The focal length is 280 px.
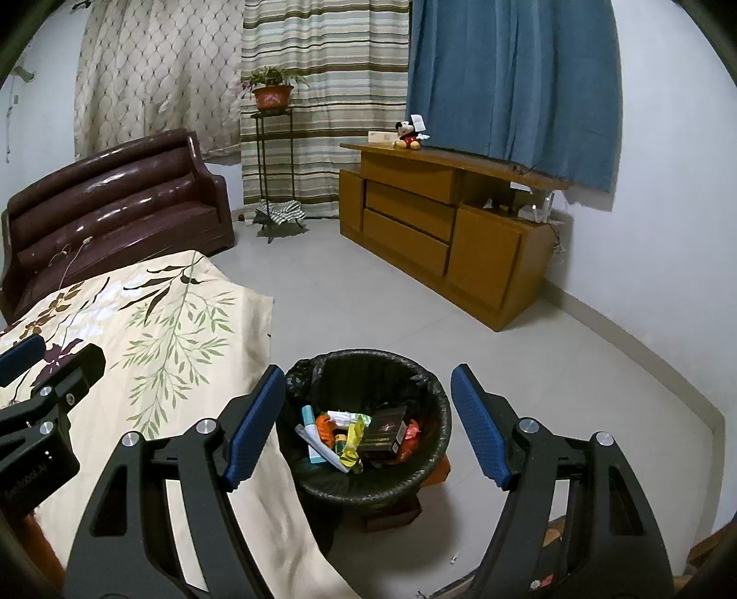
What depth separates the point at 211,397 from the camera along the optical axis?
0.224 metres

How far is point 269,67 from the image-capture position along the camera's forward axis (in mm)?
1604

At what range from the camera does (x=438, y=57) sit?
4.350ft

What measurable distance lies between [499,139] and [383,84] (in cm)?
102.9

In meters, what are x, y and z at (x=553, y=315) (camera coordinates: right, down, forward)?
(1.009, 0.100, 1.315)

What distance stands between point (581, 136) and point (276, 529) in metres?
1.630

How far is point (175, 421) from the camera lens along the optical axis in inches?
7.73

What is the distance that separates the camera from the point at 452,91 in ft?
4.547

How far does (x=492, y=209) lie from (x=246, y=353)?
3.725ft

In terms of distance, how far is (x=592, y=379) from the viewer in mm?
926

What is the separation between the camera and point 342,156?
6.707 feet

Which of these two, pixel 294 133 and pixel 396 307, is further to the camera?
pixel 294 133

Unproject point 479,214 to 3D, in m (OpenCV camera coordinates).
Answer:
(0.450, -0.337, 1.067)

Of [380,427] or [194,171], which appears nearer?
[380,427]

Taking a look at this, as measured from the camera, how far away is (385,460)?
1.137 ft

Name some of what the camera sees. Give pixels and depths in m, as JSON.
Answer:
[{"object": "plush toy", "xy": [407, 136], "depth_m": 1.418}, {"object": "black liner", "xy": [428, 392], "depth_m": 0.377}, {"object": "wooden cabinet", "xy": [442, 226], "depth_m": 1.258}, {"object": "cloth-covered table", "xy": [151, 332], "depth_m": 0.292}]

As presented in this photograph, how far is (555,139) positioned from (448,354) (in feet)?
3.936

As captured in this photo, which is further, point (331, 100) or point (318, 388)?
point (331, 100)
